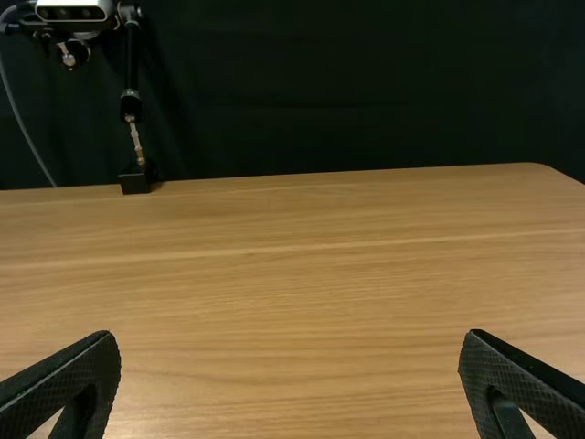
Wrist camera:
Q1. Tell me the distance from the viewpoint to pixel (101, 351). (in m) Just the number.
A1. 0.087

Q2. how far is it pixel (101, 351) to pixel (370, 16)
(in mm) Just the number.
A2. 682

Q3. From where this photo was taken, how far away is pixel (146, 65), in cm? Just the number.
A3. 65.0

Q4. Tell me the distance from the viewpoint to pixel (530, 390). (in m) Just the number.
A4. 0.067

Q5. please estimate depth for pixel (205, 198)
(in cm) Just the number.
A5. 55.8

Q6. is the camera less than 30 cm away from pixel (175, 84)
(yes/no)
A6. No

